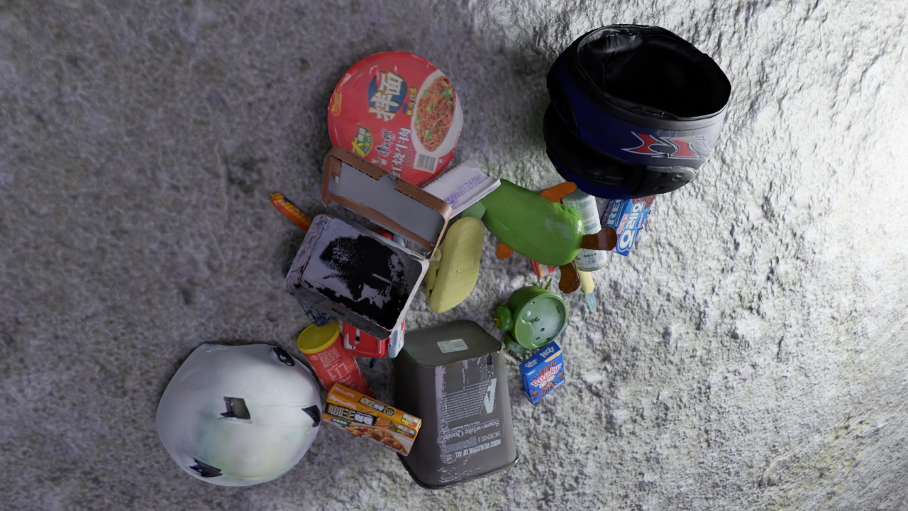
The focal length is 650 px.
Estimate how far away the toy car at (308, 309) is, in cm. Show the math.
Opposite edges: (284, 264), (326, 324)
Actual span ≈ 11.4 cm
Span in pixels = sqrt((326 - 284)^2 + (324 - 264)^2) = 73 px
Depth = focal length * actual span / span in pixels = 650 * 11.4 / 73 = 101.5 cm
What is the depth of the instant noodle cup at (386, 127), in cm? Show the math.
Opposite edges: (337, 83), (457, 142)
Actual span ≈ 19.5 cm
Span in pixels = sqrt((457 - 337)^2 + (142 - 83)^2) = 134 px
Depth = focal length * actual span / span in pixels = 650 * 19.5 / 134 = 94.6 cm
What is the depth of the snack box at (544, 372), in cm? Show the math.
Opposite edges: (523, 386), (563, 357)
Actual span ≈ 9.6 cm
Span in pixels = sqrt((563 - 523)^2 + (386 - 357)^2) = 49 px
Depth = focal length * actual span / span in pixels = 650 * 9.6 / 49 = 127.3 cm
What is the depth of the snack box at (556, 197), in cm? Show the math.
Opposite edges: (562, 182), (538, 277)
Actual span ≈ 17.8 cm
Span in pixels = sqrt((562 - 538)^2 + (277 - 182)^2) = 98 px
Depth = focal length * actual span / span in pixels = 650 * 17.8 / 98 = 118.1 cm
